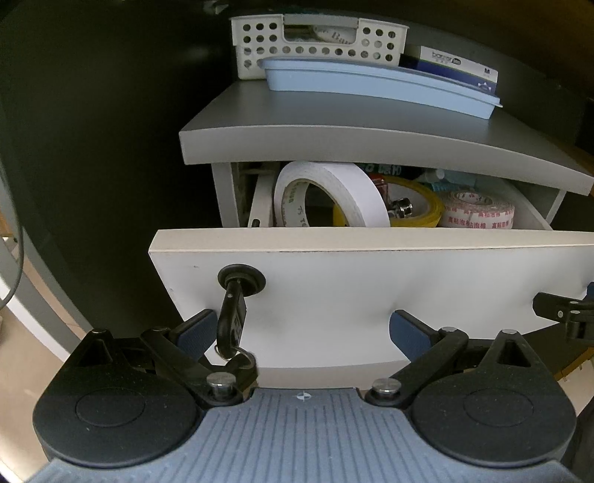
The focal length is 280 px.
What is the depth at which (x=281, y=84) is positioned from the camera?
0.226 meters

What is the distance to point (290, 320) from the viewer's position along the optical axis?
144 millimetres

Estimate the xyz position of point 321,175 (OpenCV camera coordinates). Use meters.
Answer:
(0.011, -0.045, 0.174)

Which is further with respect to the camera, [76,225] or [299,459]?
[76,225]

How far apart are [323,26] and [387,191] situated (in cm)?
20.5

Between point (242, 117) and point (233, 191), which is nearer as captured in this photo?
point (242, 117)

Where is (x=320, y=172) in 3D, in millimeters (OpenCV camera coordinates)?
(10, -46, 173)

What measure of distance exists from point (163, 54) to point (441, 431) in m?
0.372

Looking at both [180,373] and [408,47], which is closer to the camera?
[180,373]

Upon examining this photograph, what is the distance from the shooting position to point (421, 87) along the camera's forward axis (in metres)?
0.216

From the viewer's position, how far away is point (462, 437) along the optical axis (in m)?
0.041

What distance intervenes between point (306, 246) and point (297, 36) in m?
0.280

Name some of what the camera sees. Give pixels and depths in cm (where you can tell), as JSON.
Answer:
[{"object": "key", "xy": [232, 308]}, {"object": "white tape roll", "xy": [334, 193]}, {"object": "yellow tape roll", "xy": [419, 211]}, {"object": "perforated white basket", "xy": [315, 41], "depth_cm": 25.9}, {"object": "light blue tray", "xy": [371, 81], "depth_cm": 21.9}]

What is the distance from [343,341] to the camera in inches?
6.27

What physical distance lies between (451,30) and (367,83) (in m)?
0.455

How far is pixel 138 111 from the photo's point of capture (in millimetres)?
213

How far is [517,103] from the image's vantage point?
1.755 feet

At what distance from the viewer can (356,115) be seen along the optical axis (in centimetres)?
17.7
